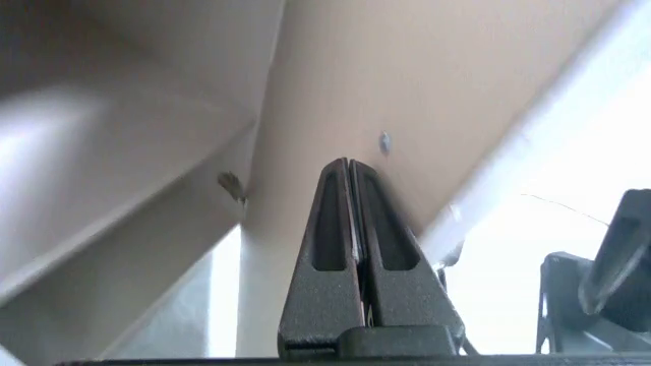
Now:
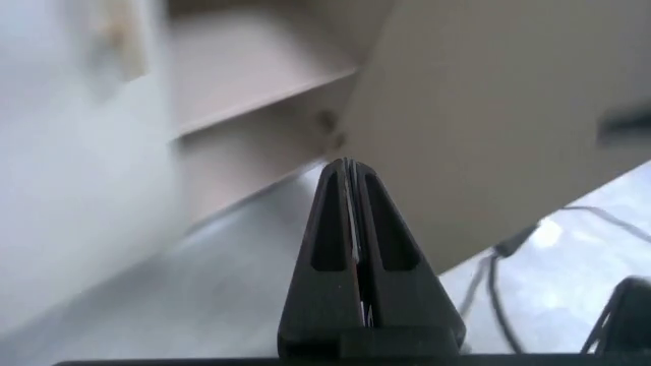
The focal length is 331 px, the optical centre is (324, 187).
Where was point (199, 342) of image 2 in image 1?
out of view
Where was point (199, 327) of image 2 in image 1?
out of view
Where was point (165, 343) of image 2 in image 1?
out of view
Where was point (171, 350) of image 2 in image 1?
out of view
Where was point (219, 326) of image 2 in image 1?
out of view
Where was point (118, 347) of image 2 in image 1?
out of view
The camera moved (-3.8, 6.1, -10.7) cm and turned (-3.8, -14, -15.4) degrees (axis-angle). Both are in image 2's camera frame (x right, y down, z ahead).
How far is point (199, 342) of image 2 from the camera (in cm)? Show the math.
Match in image 1: out of view, so can't triangulate
Depth by eye ~ 63.8 cm
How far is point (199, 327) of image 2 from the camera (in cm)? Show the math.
Match in image 1: out of view, so can't triangulate
Depth by eye ~ 64.9 cm
